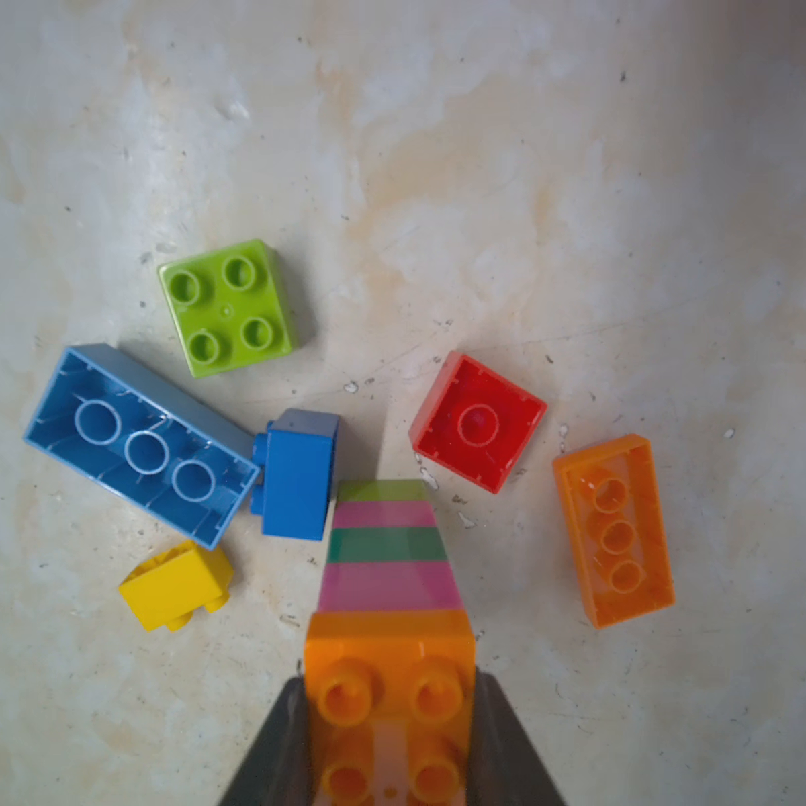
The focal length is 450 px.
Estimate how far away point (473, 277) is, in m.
0.142
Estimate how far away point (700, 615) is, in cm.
17.3
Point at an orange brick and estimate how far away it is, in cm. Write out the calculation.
Pixel: (606, 479)
Edge pixels: (598, 445), (637, 616)
Size in pixels = √((637 - 598)² + (616 - 445)²) = 175 px
Actual size ≈ 6.1 cm
Depth = focal length · actual size / size in pixels = 450 · 6.1 / 175 = 15.7 cm
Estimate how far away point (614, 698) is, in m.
0.181
